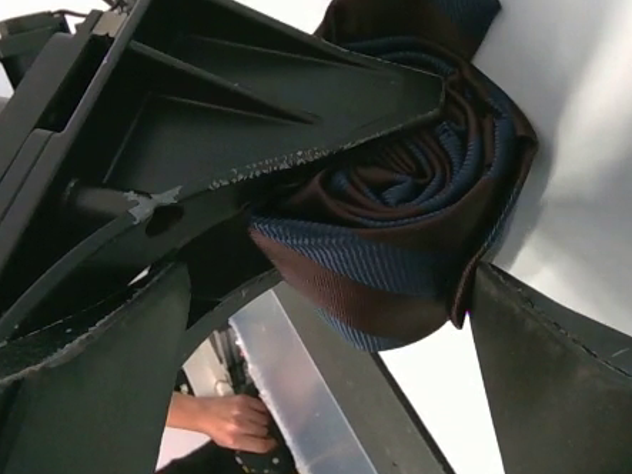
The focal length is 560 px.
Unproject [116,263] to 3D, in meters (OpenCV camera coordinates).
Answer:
(-0.042, 0.005, 0.118)

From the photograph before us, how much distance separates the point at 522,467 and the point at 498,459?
0.134 m

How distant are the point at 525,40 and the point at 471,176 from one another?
3.5cm

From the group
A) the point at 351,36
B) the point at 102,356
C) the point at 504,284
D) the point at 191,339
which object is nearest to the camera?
the point at 102,356

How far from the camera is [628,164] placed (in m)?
0.116

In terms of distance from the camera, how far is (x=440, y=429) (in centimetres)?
27.6

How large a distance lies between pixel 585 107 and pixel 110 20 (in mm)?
119

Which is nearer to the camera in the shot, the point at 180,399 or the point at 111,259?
the point at 111,259

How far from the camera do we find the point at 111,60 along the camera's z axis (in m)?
0.126

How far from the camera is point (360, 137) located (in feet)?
0.433

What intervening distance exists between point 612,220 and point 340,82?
0.240ft

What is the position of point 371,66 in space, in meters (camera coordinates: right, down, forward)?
(0.014, -0.044, 0.140)

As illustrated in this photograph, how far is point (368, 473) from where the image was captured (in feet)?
1.414

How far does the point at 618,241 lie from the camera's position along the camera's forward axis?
0.127 meters

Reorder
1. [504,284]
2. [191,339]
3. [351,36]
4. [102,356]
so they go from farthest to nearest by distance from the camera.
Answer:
1. [191,339]
2. [351,36]
3. [504,284]
4. [102,356]

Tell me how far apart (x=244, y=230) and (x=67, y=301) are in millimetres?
70

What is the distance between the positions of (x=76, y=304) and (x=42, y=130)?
0.039m

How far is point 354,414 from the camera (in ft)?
1.310

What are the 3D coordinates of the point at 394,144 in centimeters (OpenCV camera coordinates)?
(2.0, -2.3, 13.9)

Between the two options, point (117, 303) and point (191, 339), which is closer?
point (117, 303)

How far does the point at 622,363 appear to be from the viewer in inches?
3.19

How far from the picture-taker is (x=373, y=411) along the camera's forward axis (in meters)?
0.359

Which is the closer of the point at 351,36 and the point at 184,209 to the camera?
the point at 184,209
